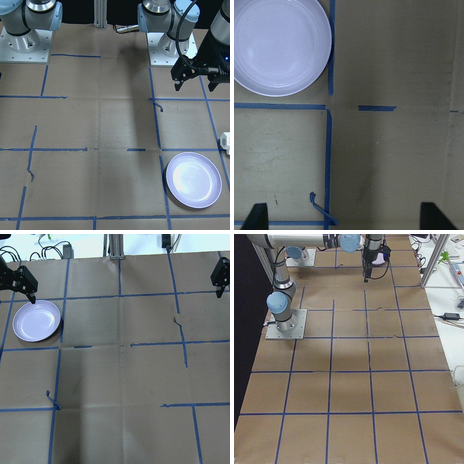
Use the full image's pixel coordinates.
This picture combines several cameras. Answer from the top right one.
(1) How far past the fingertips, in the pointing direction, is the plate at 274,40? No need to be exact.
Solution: ~32cm
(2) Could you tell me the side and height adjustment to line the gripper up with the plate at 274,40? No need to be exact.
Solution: 11cm left; 16cm up
